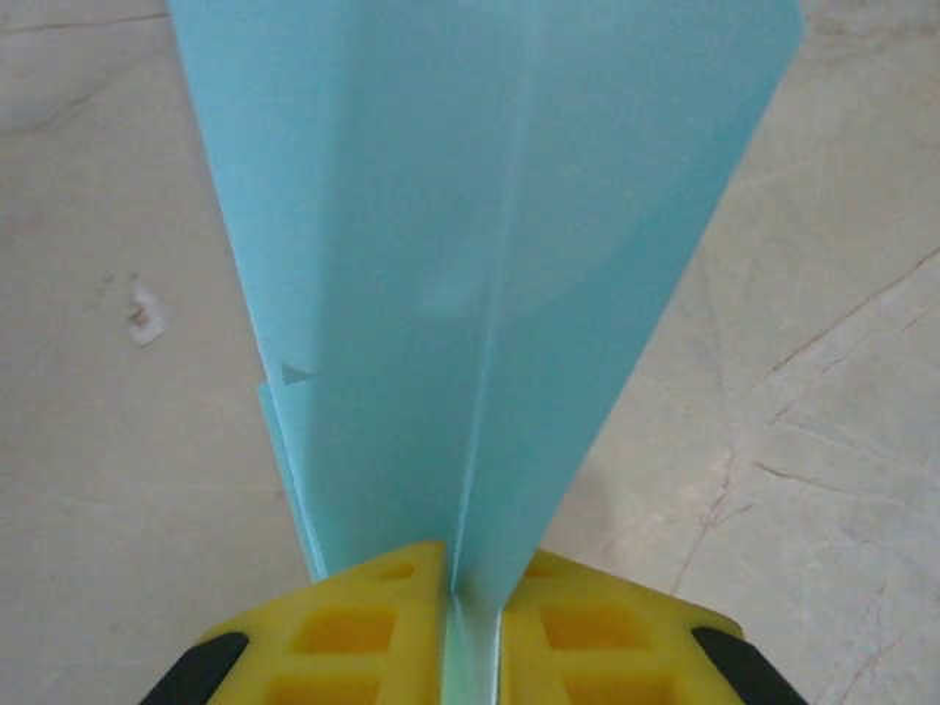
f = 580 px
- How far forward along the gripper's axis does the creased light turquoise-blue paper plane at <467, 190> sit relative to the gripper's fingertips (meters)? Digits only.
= 0.037
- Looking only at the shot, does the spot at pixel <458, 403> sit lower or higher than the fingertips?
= higher
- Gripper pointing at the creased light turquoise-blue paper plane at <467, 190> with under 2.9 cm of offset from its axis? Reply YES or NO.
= NO
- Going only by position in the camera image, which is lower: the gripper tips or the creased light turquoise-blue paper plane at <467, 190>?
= the gripper tips
